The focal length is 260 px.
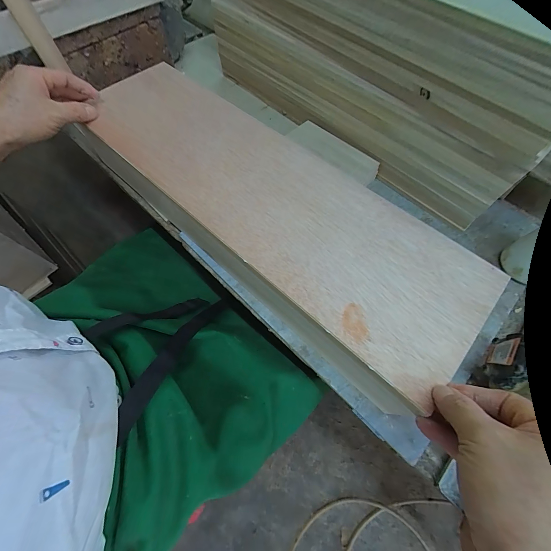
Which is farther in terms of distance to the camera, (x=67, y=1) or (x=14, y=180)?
(x=14, y=180)

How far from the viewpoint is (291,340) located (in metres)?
0.322

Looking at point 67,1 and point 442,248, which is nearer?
point 442,248

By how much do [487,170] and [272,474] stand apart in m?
0.913

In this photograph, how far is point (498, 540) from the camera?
0.123 metres

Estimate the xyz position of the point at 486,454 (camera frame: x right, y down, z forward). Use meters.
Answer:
(0.117, 0.099, 0.146)

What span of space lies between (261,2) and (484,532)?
605 mm

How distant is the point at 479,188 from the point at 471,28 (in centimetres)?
17.0

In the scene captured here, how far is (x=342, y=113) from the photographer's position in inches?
16.08

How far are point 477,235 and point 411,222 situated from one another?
0.186m

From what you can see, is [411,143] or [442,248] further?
[411,143]

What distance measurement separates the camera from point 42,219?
1.221 meters

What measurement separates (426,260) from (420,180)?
0.602 feet

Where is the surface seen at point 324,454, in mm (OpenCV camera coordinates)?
(154, 559, 822)

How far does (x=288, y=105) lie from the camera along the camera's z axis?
0.477 meters

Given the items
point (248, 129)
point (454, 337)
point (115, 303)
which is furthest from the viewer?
point (115, 303)

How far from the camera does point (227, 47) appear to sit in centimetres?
50.2

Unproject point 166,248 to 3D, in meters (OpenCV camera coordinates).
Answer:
(-0.218, -0.055, 0.525)

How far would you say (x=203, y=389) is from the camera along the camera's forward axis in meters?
0.354

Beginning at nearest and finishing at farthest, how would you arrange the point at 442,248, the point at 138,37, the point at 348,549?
the point at 442,248 → the point at 138,37 → the point at 348,549

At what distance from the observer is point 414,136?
354 mm

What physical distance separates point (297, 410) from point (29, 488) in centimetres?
31.0

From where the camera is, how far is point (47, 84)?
31.0cm
